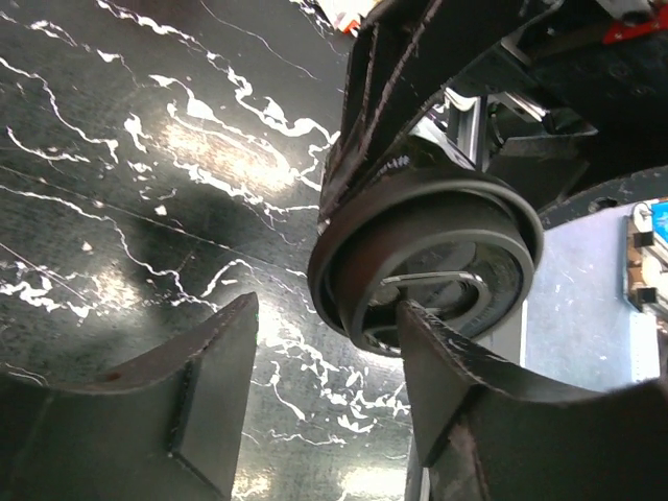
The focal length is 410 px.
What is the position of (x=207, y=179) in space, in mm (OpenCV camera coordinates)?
(-90, -53, 285)

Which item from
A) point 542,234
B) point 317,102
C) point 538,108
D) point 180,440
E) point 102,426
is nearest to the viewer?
point 102,426

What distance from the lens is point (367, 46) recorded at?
171 mm

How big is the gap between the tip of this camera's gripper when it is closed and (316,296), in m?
0.007

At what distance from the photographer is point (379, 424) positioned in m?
0.34

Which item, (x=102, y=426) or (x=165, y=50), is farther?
(x=165, y=50)

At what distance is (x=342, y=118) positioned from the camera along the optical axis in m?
0.18

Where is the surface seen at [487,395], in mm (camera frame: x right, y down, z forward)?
(25, 23, 65)

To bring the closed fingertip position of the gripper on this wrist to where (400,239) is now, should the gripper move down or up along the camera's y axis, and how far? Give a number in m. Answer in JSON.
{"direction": "up", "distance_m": 0.024}

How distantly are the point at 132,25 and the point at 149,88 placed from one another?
43mm

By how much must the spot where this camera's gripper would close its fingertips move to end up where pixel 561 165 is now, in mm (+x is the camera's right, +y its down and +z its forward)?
(94, -55, 15)

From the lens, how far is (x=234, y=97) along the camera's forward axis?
1.007 feet

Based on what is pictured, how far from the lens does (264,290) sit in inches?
11.79

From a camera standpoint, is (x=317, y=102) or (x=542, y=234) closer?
(x=542, y=234)

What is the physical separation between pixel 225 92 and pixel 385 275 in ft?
0.78

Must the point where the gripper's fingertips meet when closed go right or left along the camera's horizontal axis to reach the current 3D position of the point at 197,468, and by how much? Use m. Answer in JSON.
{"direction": "left", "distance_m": 0.026}

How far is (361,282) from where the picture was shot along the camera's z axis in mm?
131

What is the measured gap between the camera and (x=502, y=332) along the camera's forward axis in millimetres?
461

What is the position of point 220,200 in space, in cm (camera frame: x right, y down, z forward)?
(-8.2, -3.8, 28.9)

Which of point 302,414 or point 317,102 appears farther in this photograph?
point 317,102

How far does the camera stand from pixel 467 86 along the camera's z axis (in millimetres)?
175

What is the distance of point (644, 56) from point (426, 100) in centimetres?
5.9

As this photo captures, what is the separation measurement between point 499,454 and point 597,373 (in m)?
0.65

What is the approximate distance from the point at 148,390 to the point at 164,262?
0.708ft

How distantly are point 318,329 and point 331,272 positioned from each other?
0.18 m

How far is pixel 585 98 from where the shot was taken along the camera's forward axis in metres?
0.14

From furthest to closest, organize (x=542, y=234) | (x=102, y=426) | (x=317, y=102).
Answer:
(x=317, y=102) > (x=542, y=234) > (x=102, y=426)
